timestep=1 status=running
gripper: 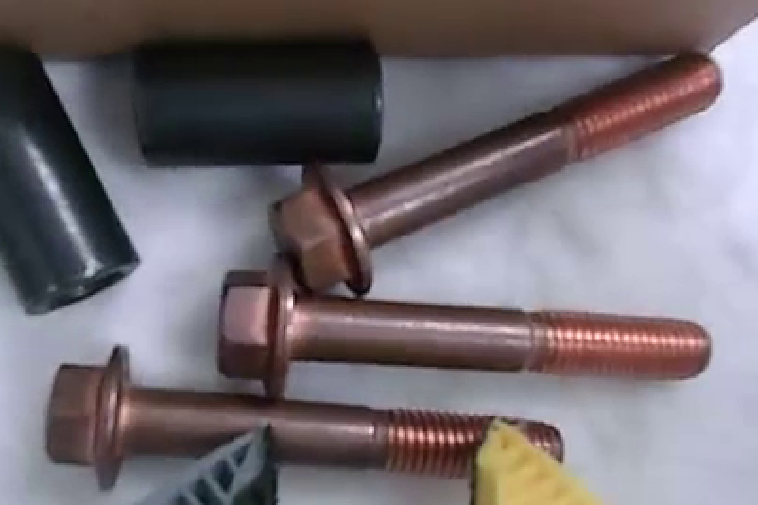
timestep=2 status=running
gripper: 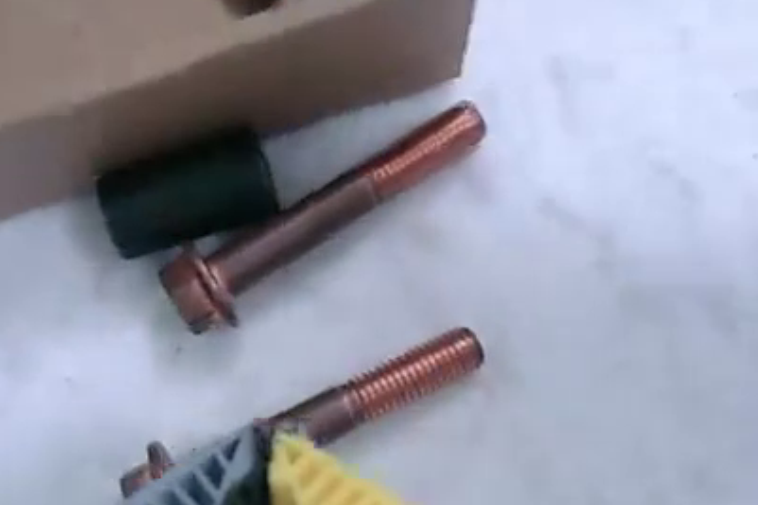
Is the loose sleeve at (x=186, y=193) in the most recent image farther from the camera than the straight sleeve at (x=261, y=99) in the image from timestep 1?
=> Yes
